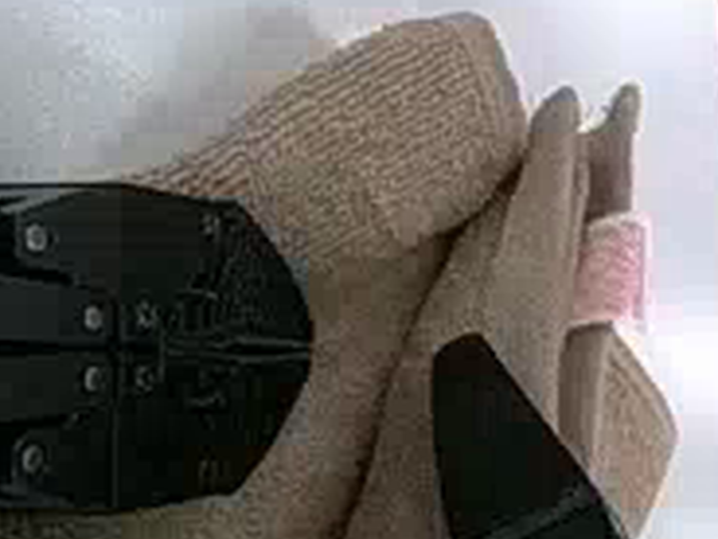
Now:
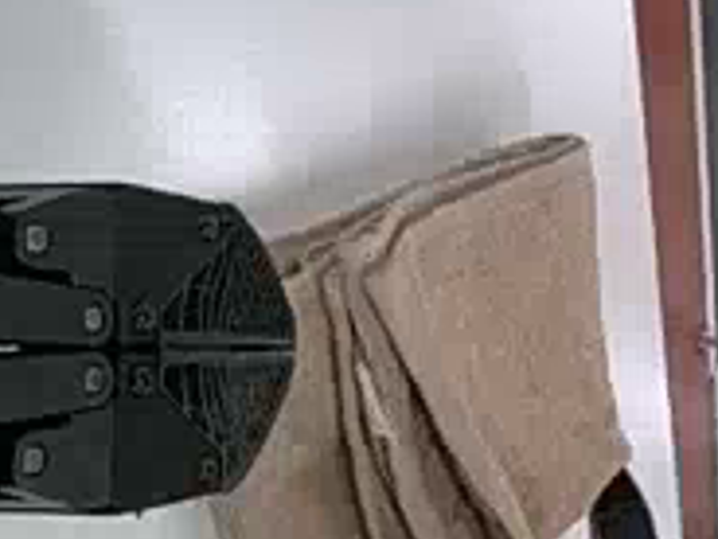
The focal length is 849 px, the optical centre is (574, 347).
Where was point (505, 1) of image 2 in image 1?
out of view
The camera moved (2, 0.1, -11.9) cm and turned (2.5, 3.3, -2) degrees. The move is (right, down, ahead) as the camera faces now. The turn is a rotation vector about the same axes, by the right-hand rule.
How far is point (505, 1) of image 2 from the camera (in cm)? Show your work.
In image 1: out of view, so can't triangulate
Estimated depth ≈ 40.1 cm
